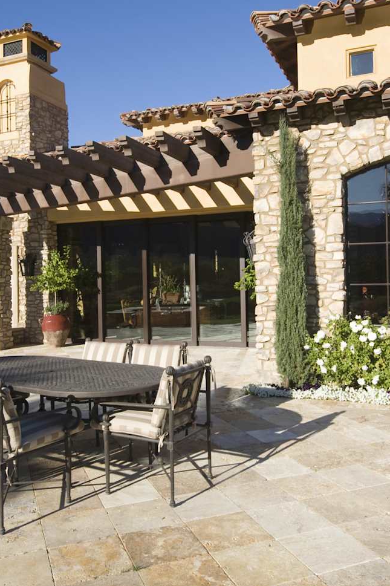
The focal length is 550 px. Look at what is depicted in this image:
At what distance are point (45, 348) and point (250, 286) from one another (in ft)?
16.3

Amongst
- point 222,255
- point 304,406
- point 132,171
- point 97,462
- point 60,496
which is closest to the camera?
point 60,496

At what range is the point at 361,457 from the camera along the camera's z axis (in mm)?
4730

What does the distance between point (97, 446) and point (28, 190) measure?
306 inches

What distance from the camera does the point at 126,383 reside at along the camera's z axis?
4235 mm

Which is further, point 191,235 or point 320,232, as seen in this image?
point 191,235

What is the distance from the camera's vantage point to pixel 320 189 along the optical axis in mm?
7800

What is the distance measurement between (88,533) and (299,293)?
4810 mm

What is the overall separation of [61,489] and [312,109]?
6.02 meters

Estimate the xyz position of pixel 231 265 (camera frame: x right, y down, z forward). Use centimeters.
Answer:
(80, -62, 1191)

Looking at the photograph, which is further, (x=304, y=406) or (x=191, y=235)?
(x=191, y=235)

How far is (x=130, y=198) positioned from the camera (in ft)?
40.1

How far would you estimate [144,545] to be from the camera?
3.25 m

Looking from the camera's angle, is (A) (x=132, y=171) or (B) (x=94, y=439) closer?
(B) (x=94, y=439)

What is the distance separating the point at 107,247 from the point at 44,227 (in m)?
1.61

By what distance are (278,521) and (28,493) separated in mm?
1911

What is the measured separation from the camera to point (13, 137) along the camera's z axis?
1377cm

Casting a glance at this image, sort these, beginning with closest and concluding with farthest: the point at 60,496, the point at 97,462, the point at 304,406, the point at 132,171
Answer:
the point at 60,496 → the point at 97,462 → the point at 304,406 → the point at 132,171

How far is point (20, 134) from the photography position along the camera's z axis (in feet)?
44.8

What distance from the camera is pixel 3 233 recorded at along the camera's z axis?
1305 centimetres

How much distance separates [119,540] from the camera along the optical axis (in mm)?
3335

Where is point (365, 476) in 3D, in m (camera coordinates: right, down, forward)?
(1.33, 1.43, 4.28)

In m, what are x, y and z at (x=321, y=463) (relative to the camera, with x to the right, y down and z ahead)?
(1.07, 1.43, 4.60)
